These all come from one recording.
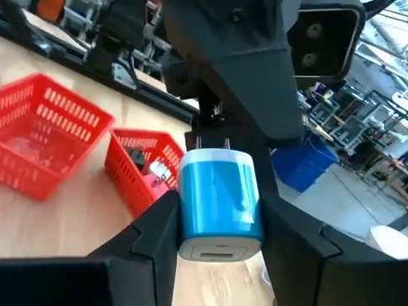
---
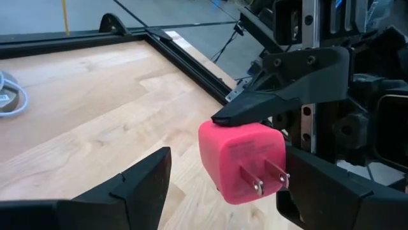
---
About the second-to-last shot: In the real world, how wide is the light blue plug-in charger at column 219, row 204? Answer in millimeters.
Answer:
27 mm
